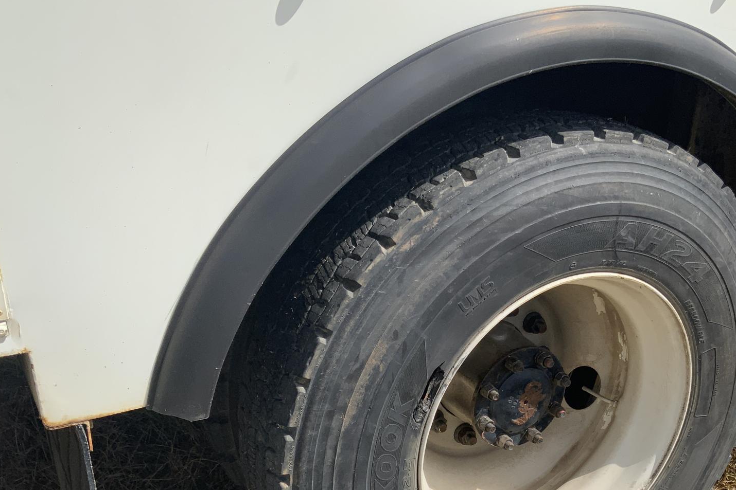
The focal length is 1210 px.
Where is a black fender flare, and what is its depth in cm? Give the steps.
Location: (411, 110)
Edge pixels: (169, 321), (720, 43)
Apparent span = sqrt((720 - 169)^2 + (321 - 43)^2) = 617 px
Actual span ≈ 99.5 cm
Distance = focal length * actual span / apparent span = 1210 * 99.5 / 617 = 195.1 cm
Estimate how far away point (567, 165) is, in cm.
218.2
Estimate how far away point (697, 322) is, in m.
2.431
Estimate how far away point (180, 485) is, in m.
3.014
